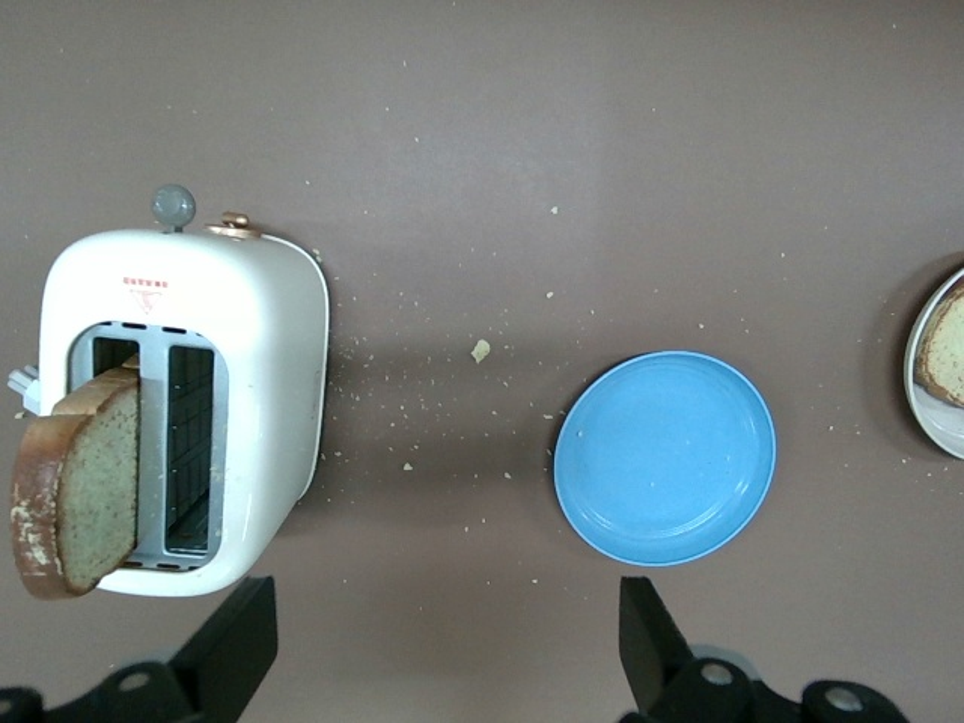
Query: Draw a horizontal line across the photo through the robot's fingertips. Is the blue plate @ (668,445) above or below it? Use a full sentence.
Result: In the photo, the blue plate @ (668,445) is above the robot's fingertips.
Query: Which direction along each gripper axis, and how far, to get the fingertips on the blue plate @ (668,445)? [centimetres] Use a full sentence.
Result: The TCP reaches the blue plate @ (668,445) after a tool-frame translation of 17.4 centimetres right, 3.9 centimetres down and 36.3 centimetres forward.
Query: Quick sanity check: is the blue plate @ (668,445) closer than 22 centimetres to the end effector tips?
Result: nope
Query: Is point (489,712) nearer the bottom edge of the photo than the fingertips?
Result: Yep.
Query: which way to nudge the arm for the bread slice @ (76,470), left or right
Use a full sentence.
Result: The side of the gripper that the bread slice @ (76,470) is on is the left.
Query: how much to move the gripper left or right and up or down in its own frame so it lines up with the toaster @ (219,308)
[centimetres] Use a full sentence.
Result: In the gripper's frame, pointing the fingers straight at the toaster @ (219,308) calls for a shift of 13.9 centimetres left and 8.2 centimetres up.
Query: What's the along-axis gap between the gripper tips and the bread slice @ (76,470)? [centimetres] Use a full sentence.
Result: Along where the gripper points, the separation between its tips and the bread slice @ (76,470) is 11.5 centimetres.
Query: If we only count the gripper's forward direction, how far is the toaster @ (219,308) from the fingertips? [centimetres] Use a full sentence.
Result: For the fingertips to be even with the toaster @ (219,308), the arm must advance 16.7 centimetres.
